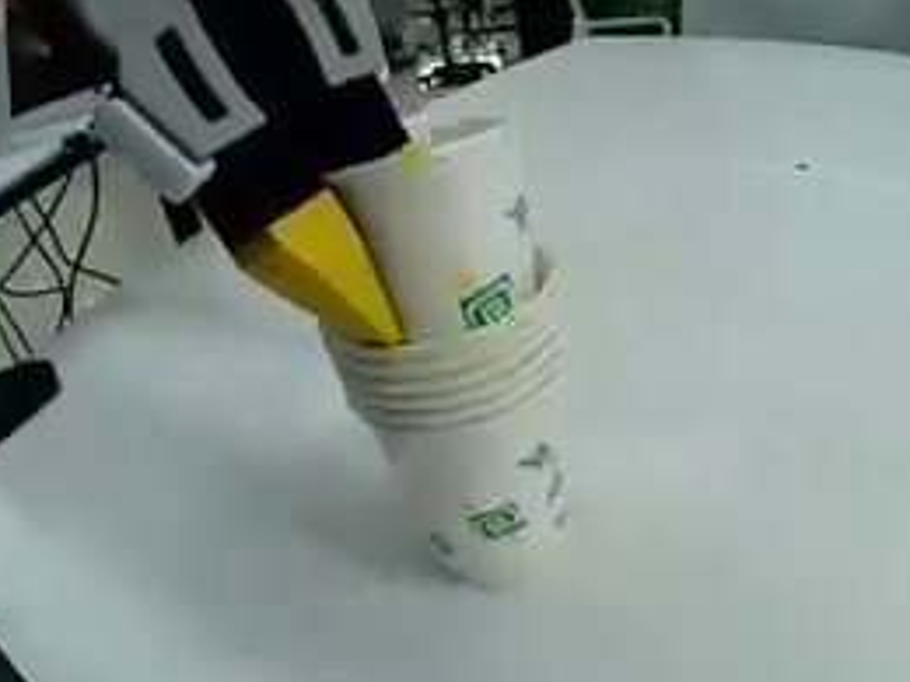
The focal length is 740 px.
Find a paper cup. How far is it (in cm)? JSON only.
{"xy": [439, 208], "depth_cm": 17.7}
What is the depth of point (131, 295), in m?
0.574
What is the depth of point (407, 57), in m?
4.537
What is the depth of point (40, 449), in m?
0.406
